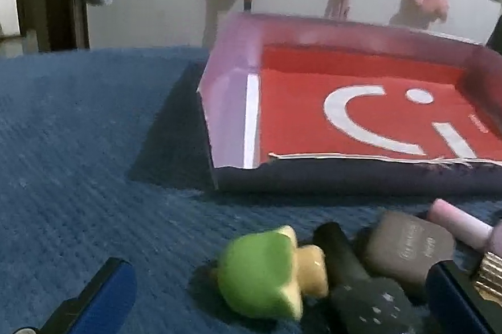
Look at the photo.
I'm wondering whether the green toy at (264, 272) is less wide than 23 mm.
No
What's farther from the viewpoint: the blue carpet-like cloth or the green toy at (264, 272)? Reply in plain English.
The farther one is the blue carpet-like cloth.
